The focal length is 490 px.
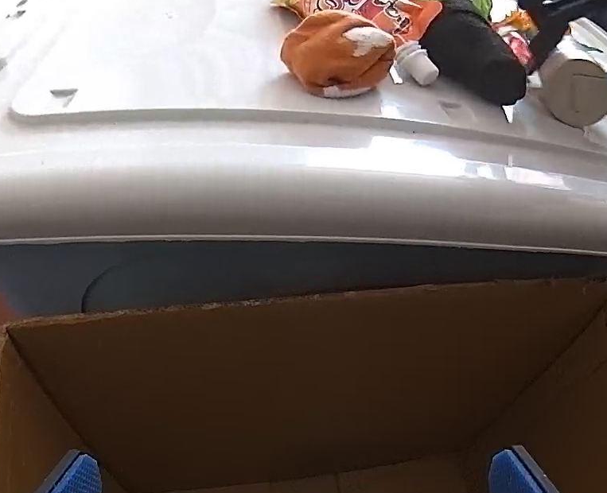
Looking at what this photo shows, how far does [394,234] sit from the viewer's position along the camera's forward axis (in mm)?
208

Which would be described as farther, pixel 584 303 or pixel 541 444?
pixel 541 444

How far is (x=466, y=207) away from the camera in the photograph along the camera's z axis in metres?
0.209

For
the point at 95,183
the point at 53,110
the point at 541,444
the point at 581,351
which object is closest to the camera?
the point at 95,183

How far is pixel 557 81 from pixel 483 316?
0.158 m

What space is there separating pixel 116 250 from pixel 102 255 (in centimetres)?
1.0

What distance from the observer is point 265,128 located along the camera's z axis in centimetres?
23.4

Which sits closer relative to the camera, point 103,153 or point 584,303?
point 103,153

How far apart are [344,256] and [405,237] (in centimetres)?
4.3

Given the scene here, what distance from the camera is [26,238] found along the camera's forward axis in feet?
0.615

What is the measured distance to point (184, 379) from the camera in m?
0.256

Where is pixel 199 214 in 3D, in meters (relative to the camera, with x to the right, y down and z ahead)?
(-0.042, -0.014, 0.194)

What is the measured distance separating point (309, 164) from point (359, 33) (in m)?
0.094

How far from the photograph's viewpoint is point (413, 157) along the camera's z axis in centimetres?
22.6

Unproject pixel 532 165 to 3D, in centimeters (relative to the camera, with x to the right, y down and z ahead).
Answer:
(12.5, -4.8, 24.7)

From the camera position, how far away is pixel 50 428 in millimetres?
233

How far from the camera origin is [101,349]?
221 mm

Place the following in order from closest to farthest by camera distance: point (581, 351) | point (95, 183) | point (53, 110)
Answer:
point (95, 183), point (53, 110), point (581, 351)

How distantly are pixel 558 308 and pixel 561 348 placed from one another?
0.064 m

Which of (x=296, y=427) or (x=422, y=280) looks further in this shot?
(x=296, y=427)

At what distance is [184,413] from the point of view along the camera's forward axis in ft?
0.944

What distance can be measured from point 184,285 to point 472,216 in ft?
0.502

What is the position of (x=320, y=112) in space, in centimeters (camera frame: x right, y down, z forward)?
(0.8, -6.8, 24.1)
